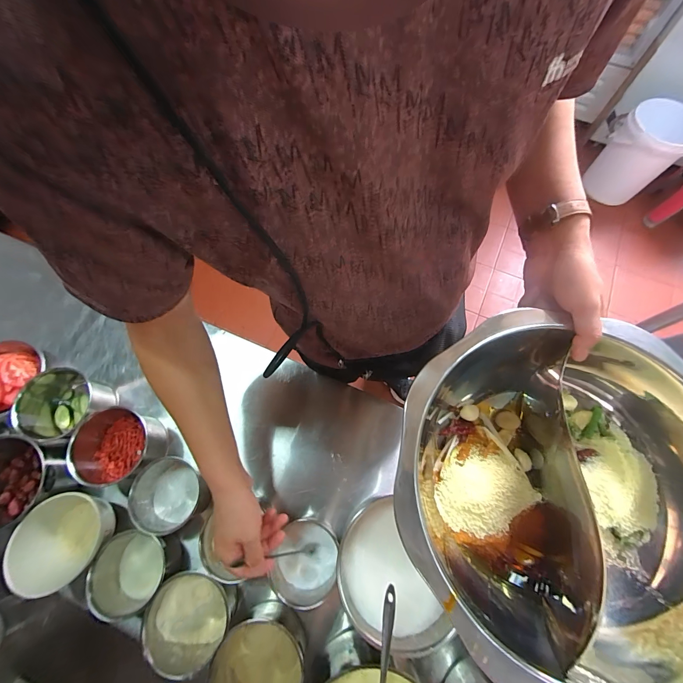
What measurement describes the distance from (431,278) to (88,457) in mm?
694

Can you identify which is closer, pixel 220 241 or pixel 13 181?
pixel 13 181

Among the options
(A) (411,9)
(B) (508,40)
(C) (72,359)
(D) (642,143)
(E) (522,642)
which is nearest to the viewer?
(A) (411,9)

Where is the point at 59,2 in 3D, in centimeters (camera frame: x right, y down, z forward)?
(-11.2, -13.5, 12.7)

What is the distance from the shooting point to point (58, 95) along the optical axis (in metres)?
0.141

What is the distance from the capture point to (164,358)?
402 mm

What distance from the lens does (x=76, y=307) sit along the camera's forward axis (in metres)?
0.750

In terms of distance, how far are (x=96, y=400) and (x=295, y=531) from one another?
1.513 feet

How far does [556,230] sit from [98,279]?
0.458m

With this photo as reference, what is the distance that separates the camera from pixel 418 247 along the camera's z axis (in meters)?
0.313

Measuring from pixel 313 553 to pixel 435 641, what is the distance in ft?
0.716

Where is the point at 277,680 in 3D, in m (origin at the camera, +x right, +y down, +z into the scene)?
(-0.101, 0.534, 0.503)

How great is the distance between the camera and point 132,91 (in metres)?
0.155

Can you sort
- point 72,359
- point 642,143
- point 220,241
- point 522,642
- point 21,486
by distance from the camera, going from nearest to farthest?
1. point 220,241
2. point 522,642
3. point 21,486
4. point 72,359
5. point 642,143

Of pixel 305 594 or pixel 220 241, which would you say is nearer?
pixel 220 241

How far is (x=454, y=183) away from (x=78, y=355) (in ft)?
2.733

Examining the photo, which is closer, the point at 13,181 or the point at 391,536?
the point at 13,181

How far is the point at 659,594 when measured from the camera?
32.8 centimetres

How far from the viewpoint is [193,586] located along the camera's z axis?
53.8cm

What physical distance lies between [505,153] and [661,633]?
45.3 centimetres

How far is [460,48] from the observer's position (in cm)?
18.7

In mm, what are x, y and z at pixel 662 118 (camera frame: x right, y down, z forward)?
(1570, -1091, 1563)

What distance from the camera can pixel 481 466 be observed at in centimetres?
39.7
